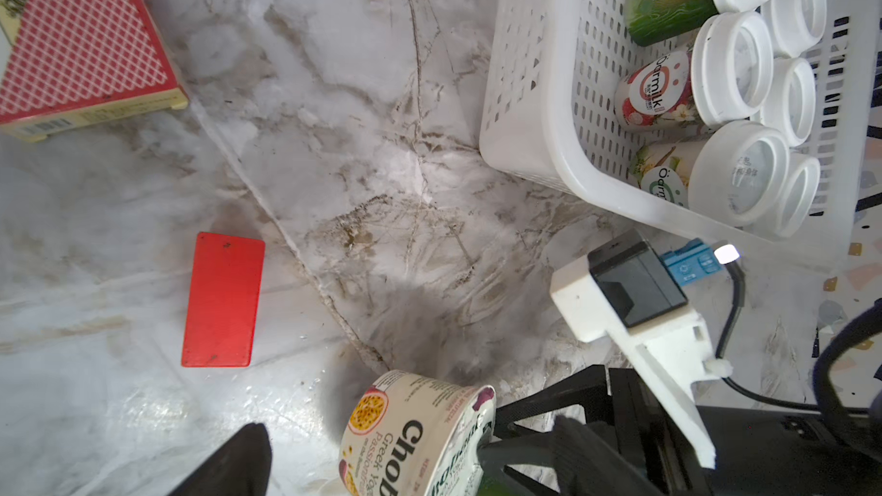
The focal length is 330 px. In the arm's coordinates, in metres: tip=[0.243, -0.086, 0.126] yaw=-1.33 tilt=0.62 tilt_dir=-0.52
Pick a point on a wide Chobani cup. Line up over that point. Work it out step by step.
Wide Chobani cup: pixel (418, 427)
Going straight down, the gripper lands at: (329, 336)
Error right in the picture ≈ 0.029 m
Error up in the picture ≈ -0.029 m
Picture right, in the arm's axes = (cos(yaw), sin(yaw)) = (cos(-1.33), sin(-1.33)) = (0.238, -0.971)
Picture up, in the arm's axes = (-sin(yaw), cos(yaw)) = (0.971, 0.238)
Move = error right * picture right + error up * picture up = 0.029 * (0.238, -0.971) + (-0.029) * (0.971, 0.238) = (-0.021, -0.035) m
Target = tip + move = (0.243, -0.086) + (-0.021, -0.035) = (0.222, -0.121) m
Length of the move = sqrt((-0.021)^2 + (-0.035)^2) = 0.041 m
Already lined up (within 0.02 m)? 0.041 >= 0.02, so no
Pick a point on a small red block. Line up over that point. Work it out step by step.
Small red block: pixel (228, 257)
Going straight down, the gripper lands at: (329, 336)
Error right in the picture ≈ -0.051 m
Error up in the picture ≈ 0.048 m
Picture right, in the arm's axes = (cos(yaw), sin(yaw)) = (cos(-1.33), sin(-1.33)) = (0.238, -0.971)
Picture up, in the arm's axes = (-sin(yaw), cos(yaw)) = (0.971, 0.238)
Move = error right * picture right + error up * picture up = -0.051 * (0.238, -0.971) + 0.048 * (0.971, 0.238) = (0.034, 0.061) m
Target = tip + move = (0.243, -0.086) + (0.034, 0.061) = (0.277, -0.025) m
Length of the move = sqrt(0.034^2 + 0.061^2) = 0.070 m
Already lined up (within 0.02 m)? 0.070 >= 0.02, so no
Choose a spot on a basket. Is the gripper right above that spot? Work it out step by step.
Basket: pixel (563, 50)
Going straight down, the gripper lands at: (329, 336)
Error right in the picture ≈ 0.068 m
Error up in the picture ≈ 0.123 m
Picture right, in the arm's axes = (cos(yaw), sin(yaw)) = (cos(-1.33), sin(-1.33)) = (0.238, -0.971)
Picture up, in the arm's axes = (-sin(yaw), cos(yaw)) = (0.971, 0.238)
Move = error right * picture right + error up * picture up = 0.068 * (0.238, -0.971) + 0.123 * (0.971, 0.238) = (0.136, -0.037) m
Target = tip + move = (0.243, -0.086) + (0.136, -0.037) = (0.379, -0.123) m
Length of the move = sqrt(0.136^2 + (-0.037)^2) = 0.141 m
Lined up (within 0.02 m)? 0.141 >= 0.02, so no
